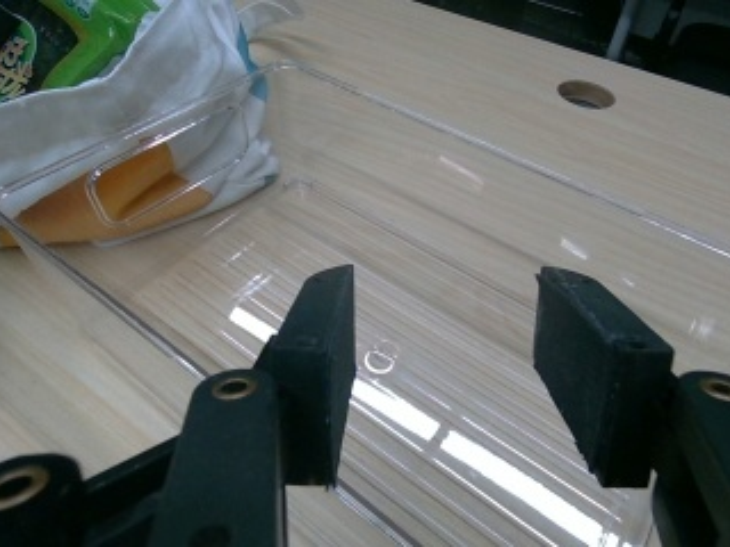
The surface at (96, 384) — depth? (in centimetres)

That's 22.6 centimetres.

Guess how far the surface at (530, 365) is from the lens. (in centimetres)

The surface at (530, 365) sits about 23.0 centimetres away.

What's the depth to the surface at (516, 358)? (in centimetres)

I'd estimate 23.3 centimetres.

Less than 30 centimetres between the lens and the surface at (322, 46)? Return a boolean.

false

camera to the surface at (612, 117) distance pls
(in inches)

It's about 15.3 inches away.

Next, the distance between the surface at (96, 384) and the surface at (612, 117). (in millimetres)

Around 399 millimetres.

